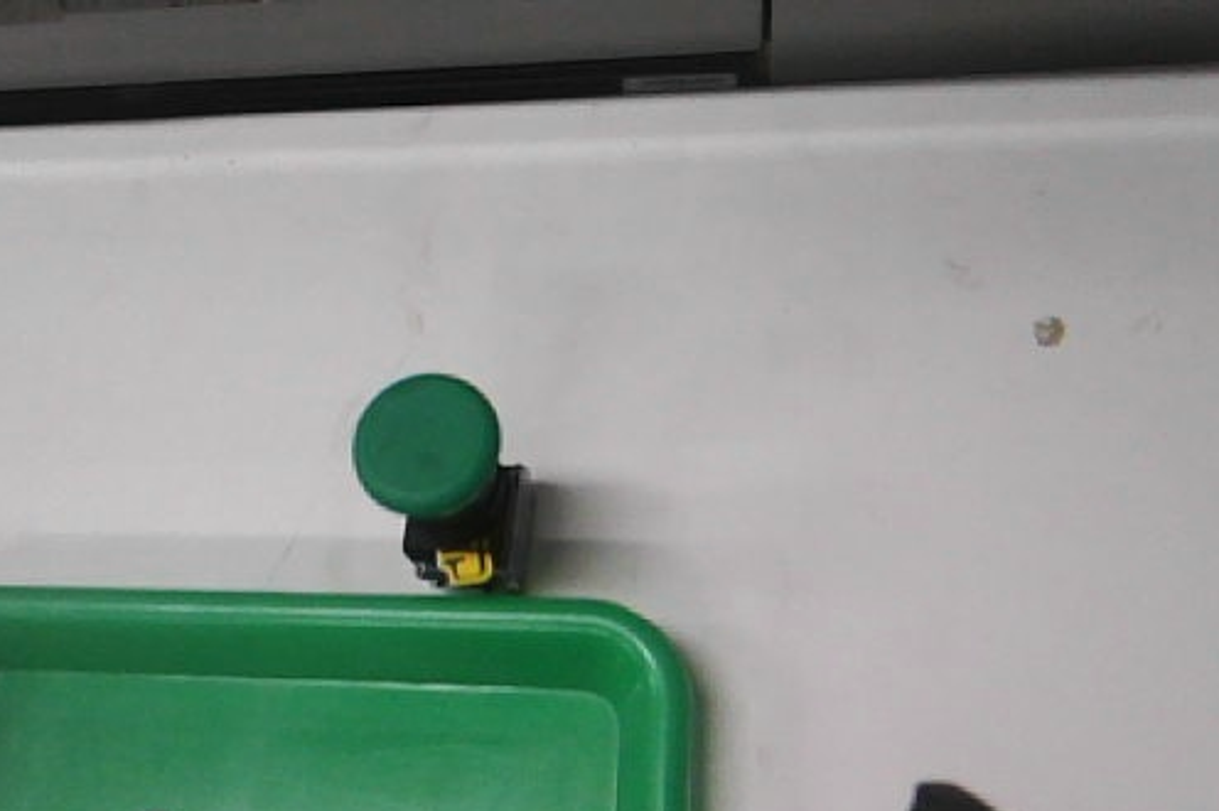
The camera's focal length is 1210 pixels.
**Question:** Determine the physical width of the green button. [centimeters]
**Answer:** 3.7

